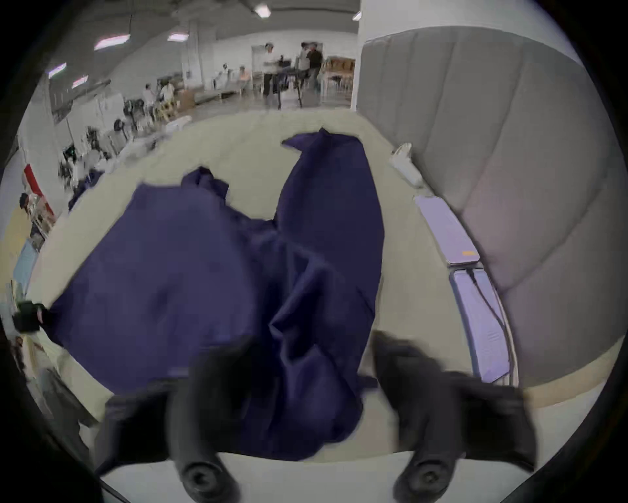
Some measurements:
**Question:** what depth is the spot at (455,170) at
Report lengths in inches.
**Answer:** About 10.4in.

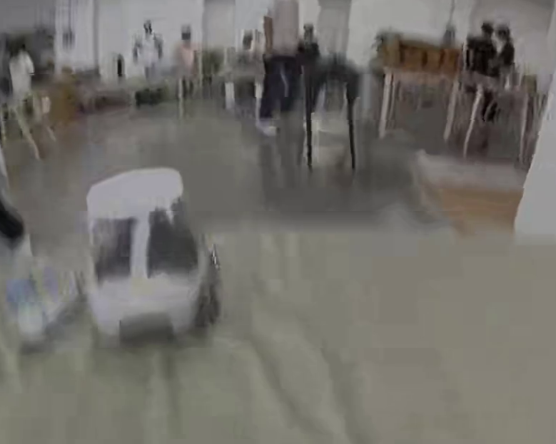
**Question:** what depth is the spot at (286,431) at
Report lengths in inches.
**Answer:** About 16.1in.

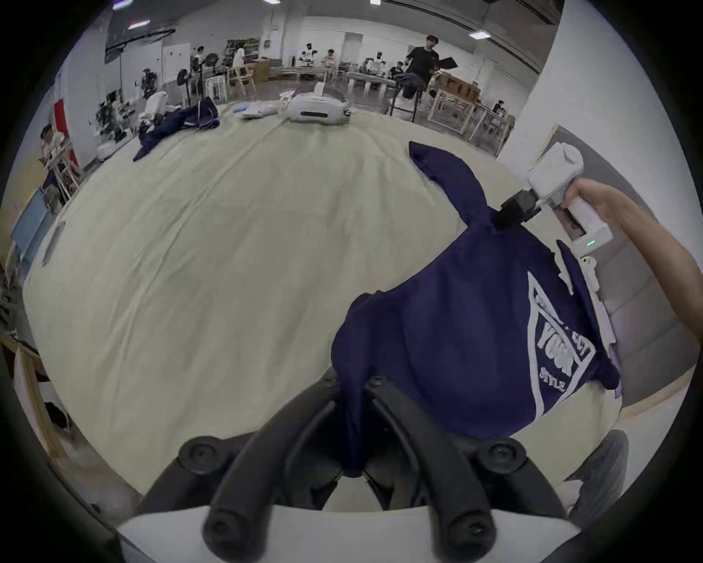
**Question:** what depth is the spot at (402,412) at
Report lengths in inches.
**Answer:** About 2.7in.

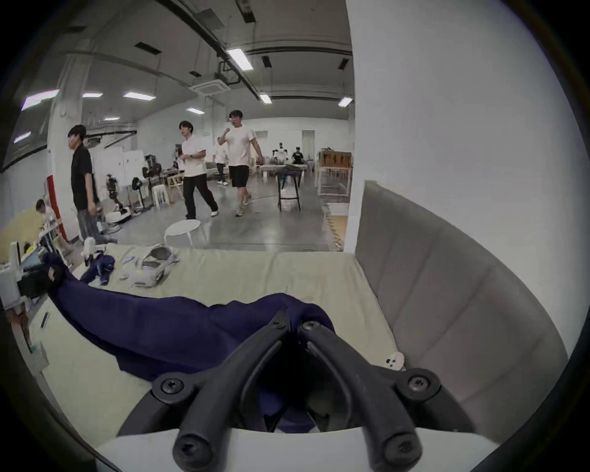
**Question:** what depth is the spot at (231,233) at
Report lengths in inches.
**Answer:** About 91.4in.

